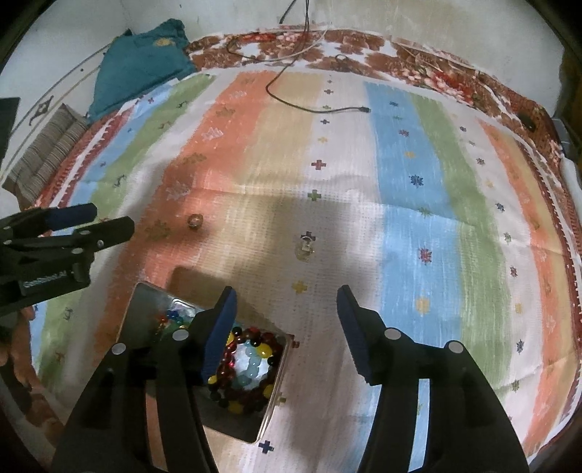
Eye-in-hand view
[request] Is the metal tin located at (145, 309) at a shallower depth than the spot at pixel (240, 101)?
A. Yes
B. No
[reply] A
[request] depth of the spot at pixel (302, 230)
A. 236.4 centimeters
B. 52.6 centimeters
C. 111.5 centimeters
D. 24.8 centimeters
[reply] D
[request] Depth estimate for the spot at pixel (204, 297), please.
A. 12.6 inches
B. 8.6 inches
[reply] B
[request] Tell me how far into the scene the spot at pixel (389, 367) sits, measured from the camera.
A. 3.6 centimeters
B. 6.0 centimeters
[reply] B
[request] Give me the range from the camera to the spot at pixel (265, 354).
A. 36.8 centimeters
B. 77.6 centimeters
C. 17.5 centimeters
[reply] C
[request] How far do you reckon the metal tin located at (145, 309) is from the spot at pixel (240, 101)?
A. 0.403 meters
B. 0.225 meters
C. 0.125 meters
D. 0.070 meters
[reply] A
